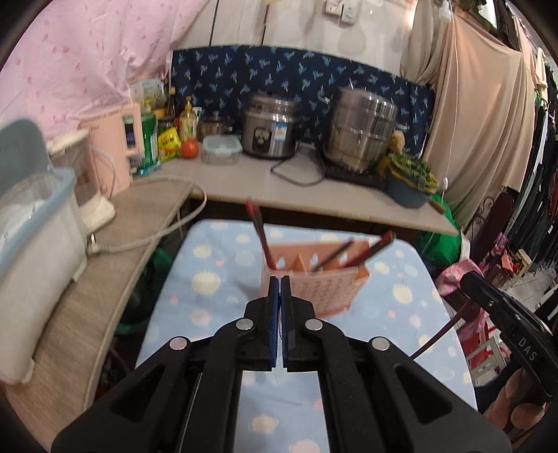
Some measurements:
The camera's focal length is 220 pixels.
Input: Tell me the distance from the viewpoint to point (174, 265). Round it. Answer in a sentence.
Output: In camera coordinates, point (174, 265) has a depth of 17 in.
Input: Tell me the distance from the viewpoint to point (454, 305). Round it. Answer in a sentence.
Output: In camera coordinates, point (454, 305) has a depth of 32 in.
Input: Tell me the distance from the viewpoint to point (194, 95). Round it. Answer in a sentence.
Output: In camera coordinates, point (194, 95) has a depth of 37 in.
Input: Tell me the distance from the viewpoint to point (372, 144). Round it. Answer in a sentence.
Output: In camera coordinates, point (372, 144) has a depth of 28 in.
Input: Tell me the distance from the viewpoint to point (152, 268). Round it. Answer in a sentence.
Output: In camera coordinates, point (152, 268) has a depth of 24 in.
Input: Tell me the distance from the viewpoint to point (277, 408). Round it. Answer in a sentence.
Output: In camera coordinates, point (277, 408) has a depth of 10 in.
